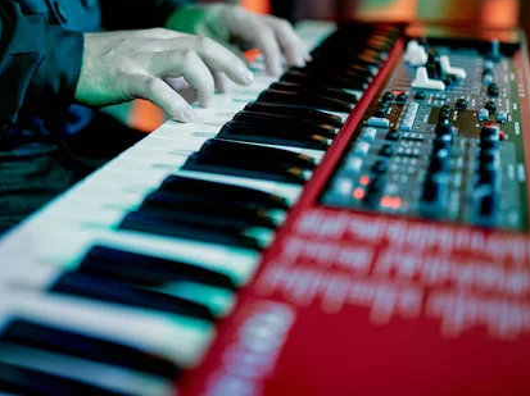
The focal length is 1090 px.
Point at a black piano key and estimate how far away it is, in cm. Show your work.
Pixel: (86, 347)
Endpoints: (4, 328), (181, 371)
Size in the image = √((181 - 4)² + (371 - 328)²) = 182 px
Physical size ≈ 8.7 cm
Distance from the camera = focal length · physical size / size in the image = 1090 · 8.7 / 182 = 52.1 cm
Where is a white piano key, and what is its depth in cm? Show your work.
Pixel: (143, 242)
Endpoints: (32, 240), (258, 260)
Size in the image = √((258 - 32)² + (260 - 240)²) = 227 px
Physical size ≈ 12.2 cm
Distance from the camera = focal length · physical size / size in the image = 1090 · 12.2 / 227 = 58.6 cm
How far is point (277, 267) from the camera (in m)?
0.563
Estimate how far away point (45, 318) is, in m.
0.534
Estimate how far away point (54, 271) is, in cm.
56.7
